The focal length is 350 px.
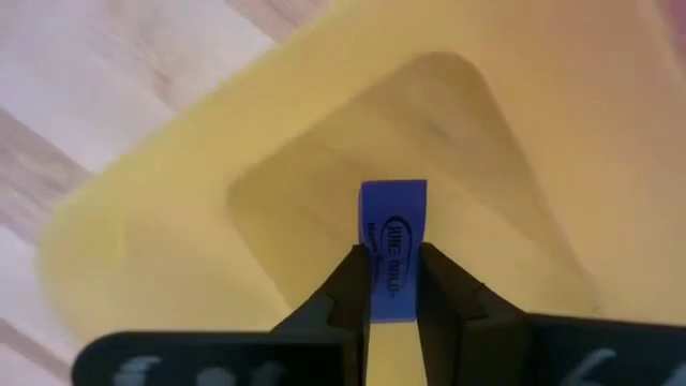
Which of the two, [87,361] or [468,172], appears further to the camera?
[468,172]

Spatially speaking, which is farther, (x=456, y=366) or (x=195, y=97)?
(x=195, y=97)

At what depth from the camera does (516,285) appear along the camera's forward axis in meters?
0.124

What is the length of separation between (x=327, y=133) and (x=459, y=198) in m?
0.051

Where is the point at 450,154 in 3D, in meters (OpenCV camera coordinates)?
(0.034, -0.014, 0.116)

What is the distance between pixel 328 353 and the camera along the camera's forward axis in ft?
0.116

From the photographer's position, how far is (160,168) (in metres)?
0.130

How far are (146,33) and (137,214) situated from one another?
67 mm

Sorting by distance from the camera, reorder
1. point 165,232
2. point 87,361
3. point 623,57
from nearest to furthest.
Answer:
point 87,361 → point 623,57 → point 165,232

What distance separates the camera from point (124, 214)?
137 millimetres

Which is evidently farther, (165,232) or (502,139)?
(165,232)

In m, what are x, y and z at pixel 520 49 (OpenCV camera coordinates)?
(0.053, -0.045, 0.107)

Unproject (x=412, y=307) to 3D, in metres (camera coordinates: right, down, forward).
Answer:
(0.018, 0.031, 0.096)

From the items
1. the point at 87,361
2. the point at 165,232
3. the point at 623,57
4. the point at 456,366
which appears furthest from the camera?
the point at 165,232

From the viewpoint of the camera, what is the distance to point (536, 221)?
0.118m

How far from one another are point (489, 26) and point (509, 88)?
0.066 feet

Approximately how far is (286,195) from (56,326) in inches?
4.98

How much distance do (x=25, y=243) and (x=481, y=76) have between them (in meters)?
0.192

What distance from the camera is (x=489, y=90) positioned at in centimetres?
11.0

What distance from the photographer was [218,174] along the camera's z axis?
12.8 centimetres

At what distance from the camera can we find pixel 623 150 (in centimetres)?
11.0

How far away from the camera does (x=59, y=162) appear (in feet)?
0.441

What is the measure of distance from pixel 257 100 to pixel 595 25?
108 mm
